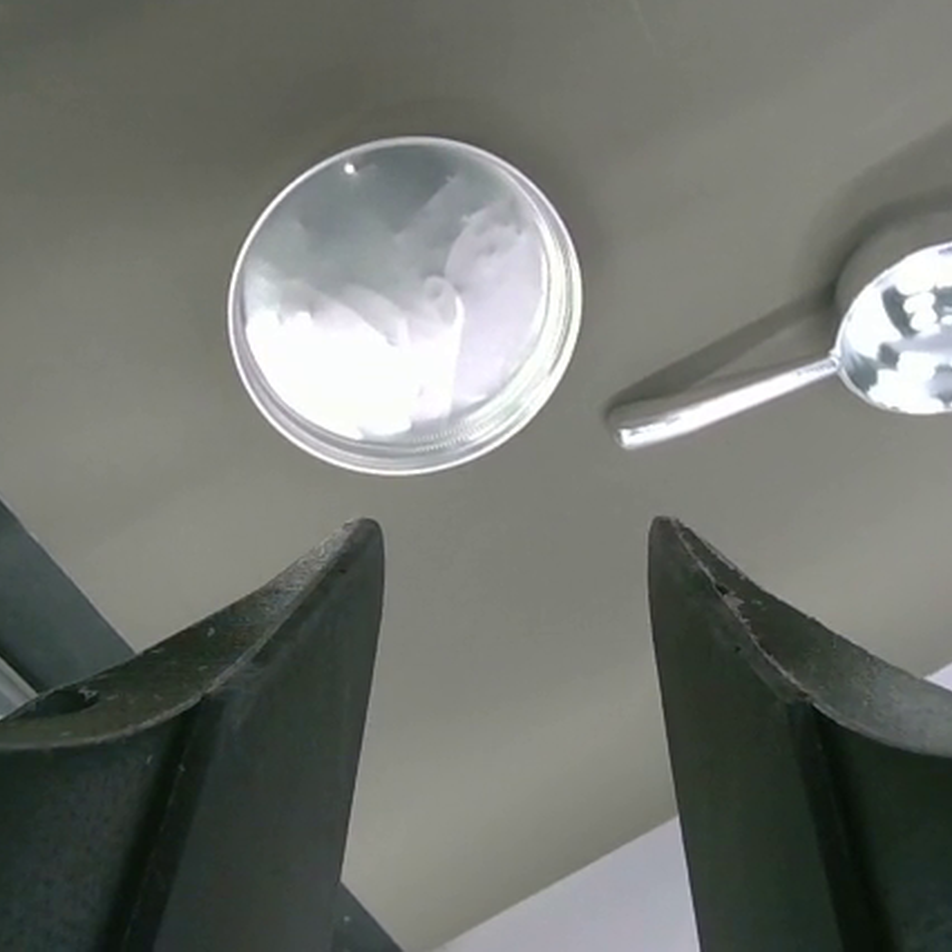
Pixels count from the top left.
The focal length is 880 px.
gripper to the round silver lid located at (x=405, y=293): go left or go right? Left.
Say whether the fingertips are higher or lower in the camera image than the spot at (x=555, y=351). The fingertips are lower in the camera image.
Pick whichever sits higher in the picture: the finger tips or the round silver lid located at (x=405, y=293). In the picture, the round silver lid located at (x=405, y=293) appears higher than the finger tips.
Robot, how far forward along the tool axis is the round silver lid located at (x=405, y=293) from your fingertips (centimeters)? That'd be 8.8 cm.
